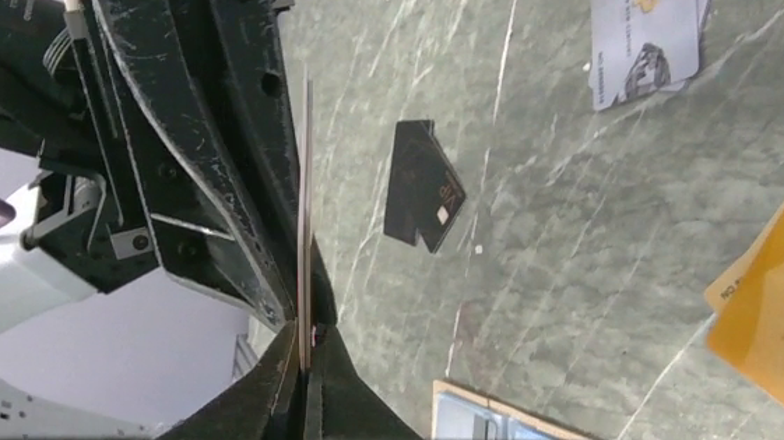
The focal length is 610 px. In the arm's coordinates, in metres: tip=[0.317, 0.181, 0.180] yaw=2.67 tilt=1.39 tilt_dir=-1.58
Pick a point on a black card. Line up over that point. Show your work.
Black card: at (425, 190)
Spot straight below the gripper: (763, 350)
Offset right in the picture ~ -0.216 m
Offset up in the picture ~ 0.124 m
Picture right, in the arm's axes = (cos(yaw), sin(yaw)) = (cos(2.67), sin(2.67)) = (-0.891, 0.454)
Picture up, in the arm's axes = (-sin(yaw), cos(yaw)) = (-0.454, -0.891)
Move = offset right * picture right + offset up * picture up = -0.216 * (-0.891, 0.454) + 0.124 * (-0.454, -0.891) = (0.136, -0.209) m
Goal = tip + move = (0.317, 0.181) + (0.136, -0.209) = (0.453, -0.028) m
Distance to move = sqrt(0.136**2 + (-0.209)**2) = 0.249 m
Lined up before moving (within 0.02 m)? 0.249 >= 0.02, so no
